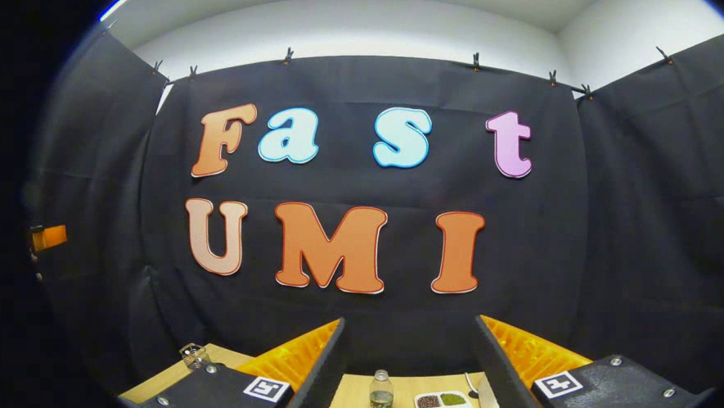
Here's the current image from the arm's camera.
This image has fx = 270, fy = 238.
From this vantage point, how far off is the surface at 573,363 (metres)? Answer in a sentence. The range from the camera to the surface at 573,363 is 0.057 metres.
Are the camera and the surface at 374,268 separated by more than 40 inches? no
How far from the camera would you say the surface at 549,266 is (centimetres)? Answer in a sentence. From where the picture was taken, the surface at 549,266 is about 73.9 centimetres away.
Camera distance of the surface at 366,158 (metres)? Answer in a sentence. From the viewpoint of this photo, the surface at 366,158 is 0.859 metres away.
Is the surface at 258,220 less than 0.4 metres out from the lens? no
